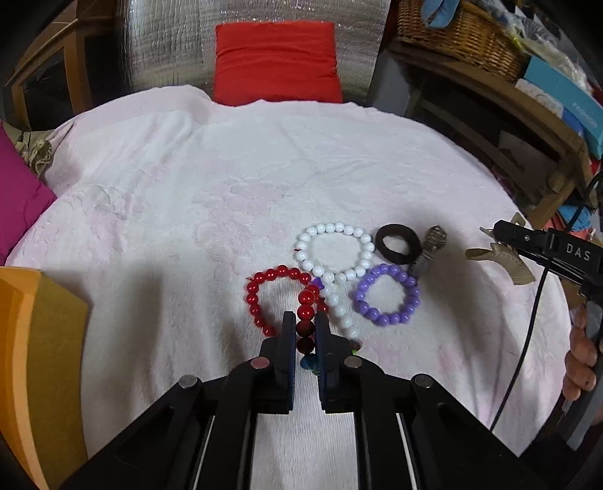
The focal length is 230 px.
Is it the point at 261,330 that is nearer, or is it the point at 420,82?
the point at 261,330

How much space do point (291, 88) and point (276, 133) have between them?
0.354 meters

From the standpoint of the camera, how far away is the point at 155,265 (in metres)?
0.176

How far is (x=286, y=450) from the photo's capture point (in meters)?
0.109

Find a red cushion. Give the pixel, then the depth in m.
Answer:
(277, 62), 0.503 m

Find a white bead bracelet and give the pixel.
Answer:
(334, 248)

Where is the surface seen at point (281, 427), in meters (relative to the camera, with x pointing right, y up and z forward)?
(-0.012, -0.107, 0.118)

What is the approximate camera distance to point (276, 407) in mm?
63

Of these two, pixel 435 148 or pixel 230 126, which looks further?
pixel 435 148

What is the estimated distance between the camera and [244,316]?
16.0 centimetres

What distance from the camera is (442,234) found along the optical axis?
0.218 m

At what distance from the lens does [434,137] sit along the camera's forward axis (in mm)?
467

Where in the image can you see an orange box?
(34, 362)

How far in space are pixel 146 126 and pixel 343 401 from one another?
502 millimetres

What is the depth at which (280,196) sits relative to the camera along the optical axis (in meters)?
0.232

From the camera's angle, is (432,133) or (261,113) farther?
(432,133)

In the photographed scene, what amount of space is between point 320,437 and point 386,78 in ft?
3.788

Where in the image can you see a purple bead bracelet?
[386, 299]

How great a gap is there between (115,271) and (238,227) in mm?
130

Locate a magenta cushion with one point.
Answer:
(19, 196)

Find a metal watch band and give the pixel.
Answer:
(433,243)

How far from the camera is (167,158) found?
0.282 meters

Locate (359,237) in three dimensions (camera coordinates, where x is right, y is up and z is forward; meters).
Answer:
(0.054, 0.020, 0.209)
